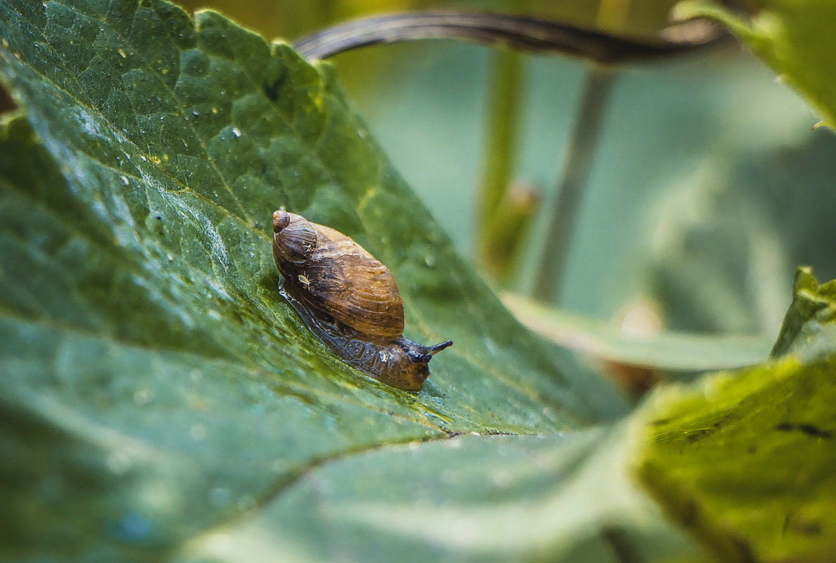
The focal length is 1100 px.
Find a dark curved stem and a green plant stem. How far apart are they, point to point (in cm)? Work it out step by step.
Dark curved stem: pixel (504, 35), depth ≈ 14.3 cm
Green plant stem: pixel (573, 183), depth ≈ 21.1 cm
Gap in the image plane ≈ 2.3 cm
Depth gap = 21.1 - 14.3 = 6.8 cm
Distance = √(gap in the image plane² + depth gap²) = √(2.3² + 6.8²) = 7.2 cm
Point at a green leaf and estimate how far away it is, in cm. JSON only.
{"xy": [638, 344], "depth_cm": 15.8}
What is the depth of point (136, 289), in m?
0.094
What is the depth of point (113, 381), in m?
0.089
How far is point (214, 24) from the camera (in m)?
0.117
